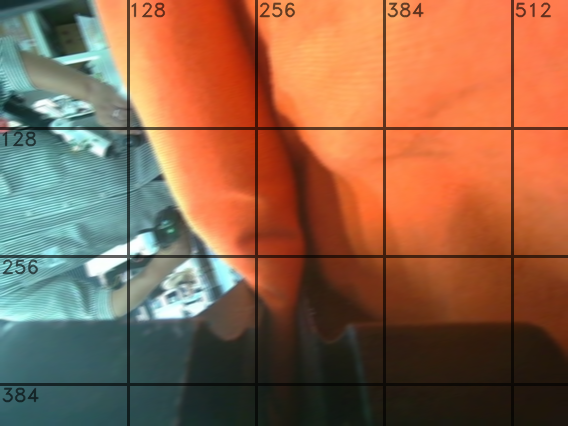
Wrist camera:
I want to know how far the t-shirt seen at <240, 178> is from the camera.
9.6 centimeters.
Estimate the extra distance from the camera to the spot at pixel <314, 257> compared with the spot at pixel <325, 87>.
3.2 centimeters.
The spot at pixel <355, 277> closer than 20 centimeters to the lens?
Yep.
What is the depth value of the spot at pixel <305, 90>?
8.7 centimeters.
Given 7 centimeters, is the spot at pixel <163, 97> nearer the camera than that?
Nope.
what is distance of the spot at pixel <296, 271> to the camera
10.4 centimeters.
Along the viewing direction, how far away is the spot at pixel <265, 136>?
10.1 centimeters.
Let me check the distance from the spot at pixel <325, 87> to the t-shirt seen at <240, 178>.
3.3 centimeters.
